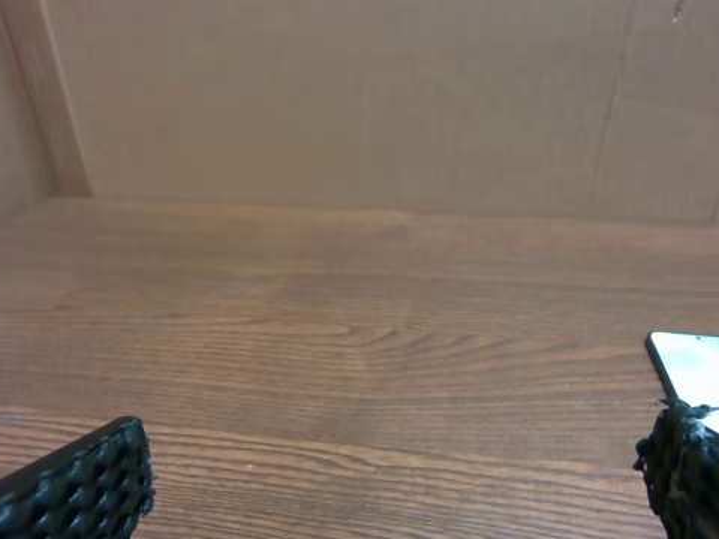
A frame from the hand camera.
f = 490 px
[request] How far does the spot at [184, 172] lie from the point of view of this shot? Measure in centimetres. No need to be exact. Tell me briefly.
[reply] 65cm, roughly.
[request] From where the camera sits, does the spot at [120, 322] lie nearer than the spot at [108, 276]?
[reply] Yes
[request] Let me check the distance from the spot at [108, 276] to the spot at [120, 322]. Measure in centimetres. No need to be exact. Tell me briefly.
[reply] 9cm or so.
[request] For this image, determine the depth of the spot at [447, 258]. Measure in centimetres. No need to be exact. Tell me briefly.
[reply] About 51cm.
